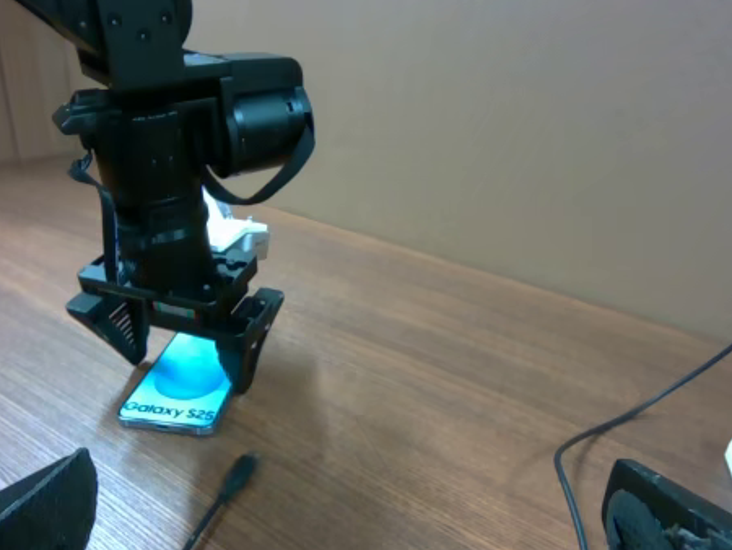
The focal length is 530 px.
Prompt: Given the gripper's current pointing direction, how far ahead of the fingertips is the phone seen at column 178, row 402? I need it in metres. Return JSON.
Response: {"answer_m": 0.228}

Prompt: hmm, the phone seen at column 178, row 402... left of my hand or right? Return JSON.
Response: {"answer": "left"}

